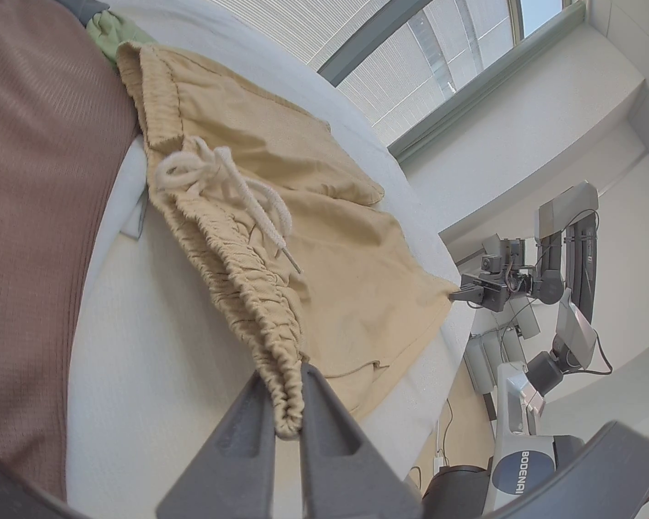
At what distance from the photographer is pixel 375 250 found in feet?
1.128

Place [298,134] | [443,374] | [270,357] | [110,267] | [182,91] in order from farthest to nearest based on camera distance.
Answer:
[443,374], [298,134], [182,91], [110,267], [270,357]

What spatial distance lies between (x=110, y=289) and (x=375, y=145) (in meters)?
1.127

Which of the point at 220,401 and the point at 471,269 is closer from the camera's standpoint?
the point at 220,401

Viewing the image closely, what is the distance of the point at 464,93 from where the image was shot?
1536 millimetres

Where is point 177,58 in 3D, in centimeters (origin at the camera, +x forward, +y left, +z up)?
(15.5, 13.7, 20.0)

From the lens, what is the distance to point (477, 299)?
0.410m

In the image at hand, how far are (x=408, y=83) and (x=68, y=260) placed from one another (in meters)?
2.086

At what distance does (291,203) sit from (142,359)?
0.188m

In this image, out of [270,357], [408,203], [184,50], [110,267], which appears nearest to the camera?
[270,357]

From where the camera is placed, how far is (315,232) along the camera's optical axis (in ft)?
0.846

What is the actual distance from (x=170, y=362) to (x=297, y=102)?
0.554 metres

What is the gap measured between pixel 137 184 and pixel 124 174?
0.011 meters

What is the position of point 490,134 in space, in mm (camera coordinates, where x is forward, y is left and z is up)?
(1635, -1417, 984)

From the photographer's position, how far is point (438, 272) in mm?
683

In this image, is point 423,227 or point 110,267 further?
point 423,227

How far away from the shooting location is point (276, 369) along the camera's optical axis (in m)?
0.076

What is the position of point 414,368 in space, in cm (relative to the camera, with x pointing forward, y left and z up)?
(31.7, -13.0, -15.2)

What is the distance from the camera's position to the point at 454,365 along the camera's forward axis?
481 millimetres

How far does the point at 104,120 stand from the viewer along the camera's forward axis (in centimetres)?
9.7

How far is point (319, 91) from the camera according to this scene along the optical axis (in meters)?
0.749

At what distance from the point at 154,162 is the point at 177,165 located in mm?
47

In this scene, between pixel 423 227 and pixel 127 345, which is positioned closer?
pixel 127 345
